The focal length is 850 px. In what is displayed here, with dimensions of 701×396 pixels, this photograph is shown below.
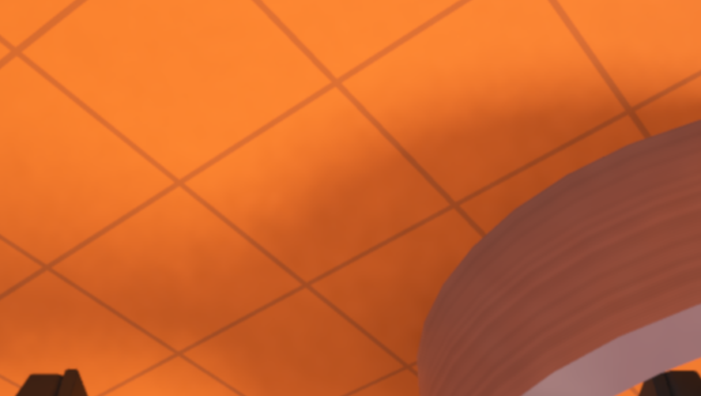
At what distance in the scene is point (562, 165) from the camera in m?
0.101

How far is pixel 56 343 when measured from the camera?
122 millimetres

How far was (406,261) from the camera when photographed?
11.2 cm

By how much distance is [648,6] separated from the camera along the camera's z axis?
0.086m

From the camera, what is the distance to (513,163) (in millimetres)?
101

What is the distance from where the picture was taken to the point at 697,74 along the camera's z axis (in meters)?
0.092

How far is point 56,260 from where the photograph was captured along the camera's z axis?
0.363 feet

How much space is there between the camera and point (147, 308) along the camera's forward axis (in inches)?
4.62

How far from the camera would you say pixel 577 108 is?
0.312ft
